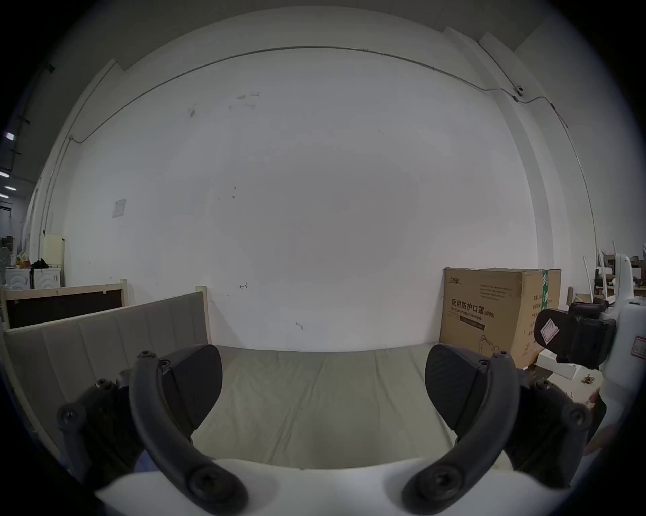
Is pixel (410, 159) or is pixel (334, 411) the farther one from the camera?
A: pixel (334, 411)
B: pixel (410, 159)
B
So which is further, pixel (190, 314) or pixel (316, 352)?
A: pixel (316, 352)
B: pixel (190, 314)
A
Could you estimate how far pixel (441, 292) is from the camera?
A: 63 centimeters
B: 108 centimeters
B
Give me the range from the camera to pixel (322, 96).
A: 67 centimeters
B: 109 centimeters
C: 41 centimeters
B
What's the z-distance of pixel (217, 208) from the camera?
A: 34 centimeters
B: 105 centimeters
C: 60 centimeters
B
